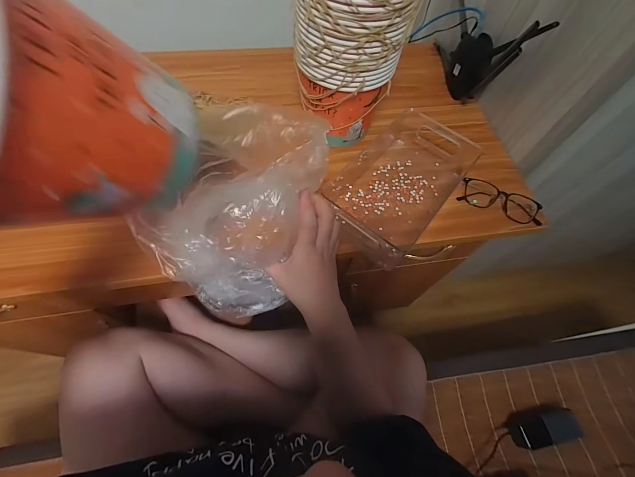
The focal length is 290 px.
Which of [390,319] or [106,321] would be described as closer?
[106,321]

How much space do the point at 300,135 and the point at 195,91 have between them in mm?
387

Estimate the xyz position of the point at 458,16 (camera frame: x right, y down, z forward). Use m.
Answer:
(0.306, -0.478, 0.632)

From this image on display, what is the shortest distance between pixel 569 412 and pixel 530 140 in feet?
1.874

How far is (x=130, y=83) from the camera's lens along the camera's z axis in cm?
18.4

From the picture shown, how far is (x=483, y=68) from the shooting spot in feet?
1.828

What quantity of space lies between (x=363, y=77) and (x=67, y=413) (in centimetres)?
69.4

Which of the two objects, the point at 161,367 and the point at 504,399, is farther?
the point at 504,399

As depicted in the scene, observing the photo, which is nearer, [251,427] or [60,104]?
[60,104]

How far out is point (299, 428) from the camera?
1.730 feet

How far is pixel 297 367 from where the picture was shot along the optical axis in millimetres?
589

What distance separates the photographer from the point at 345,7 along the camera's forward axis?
34.9 cm

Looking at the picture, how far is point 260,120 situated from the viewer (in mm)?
298

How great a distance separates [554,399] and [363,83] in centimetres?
77.8

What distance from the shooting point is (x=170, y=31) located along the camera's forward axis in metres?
0.612

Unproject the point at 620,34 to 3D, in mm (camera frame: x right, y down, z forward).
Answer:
(398, -268, 385)

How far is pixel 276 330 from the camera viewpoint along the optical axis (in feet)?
2.112

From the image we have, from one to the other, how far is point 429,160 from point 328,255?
0.313 meters

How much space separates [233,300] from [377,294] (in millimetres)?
666

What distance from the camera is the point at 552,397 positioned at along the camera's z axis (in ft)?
2.138

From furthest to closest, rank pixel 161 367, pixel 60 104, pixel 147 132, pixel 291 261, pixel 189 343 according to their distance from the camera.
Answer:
1. pixel 189 343
2. pixel 161 367
3. pixel 291 261
4. pixel 147 132
5. pixel 60 104

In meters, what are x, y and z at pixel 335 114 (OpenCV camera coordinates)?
(0.030, -0.208, 0.490)

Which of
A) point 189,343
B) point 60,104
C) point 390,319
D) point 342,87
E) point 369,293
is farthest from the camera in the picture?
point 390,319
